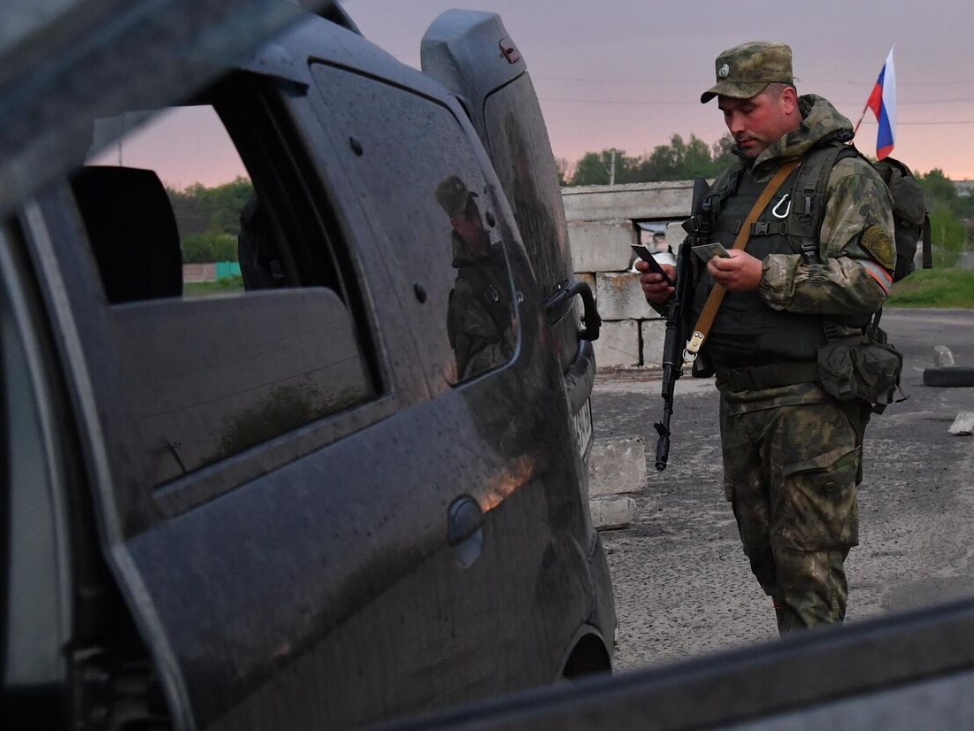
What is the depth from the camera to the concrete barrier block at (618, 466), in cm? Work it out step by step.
Edges: (589, 466), (647, 466)
Actual span parallel to the image plane ≈ 27.7 cm
Span in the image = 647 - 589 = 58 px
Focal length ≈ 1420 px
Distance = focal length * actual span / span in the image = 1420 * 27.7 / 58 = 678.2 cm
